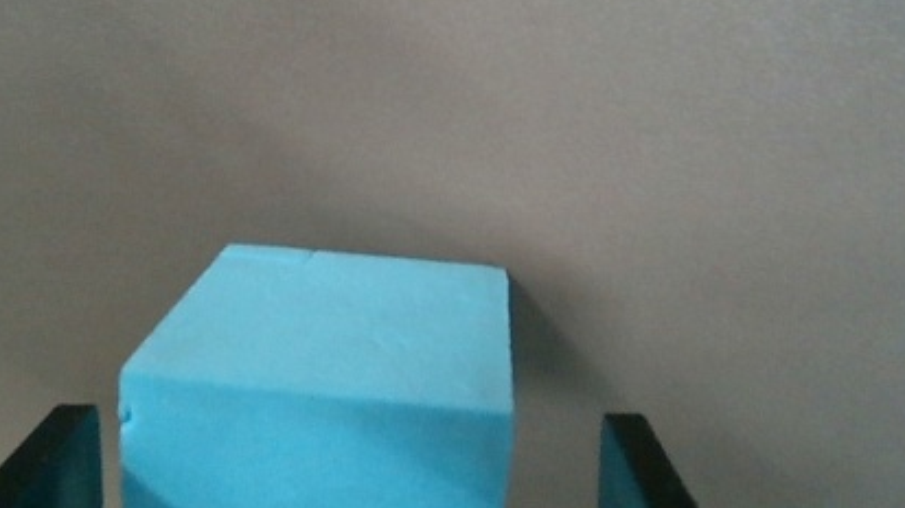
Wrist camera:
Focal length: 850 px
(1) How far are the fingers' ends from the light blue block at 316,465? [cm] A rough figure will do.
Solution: 4
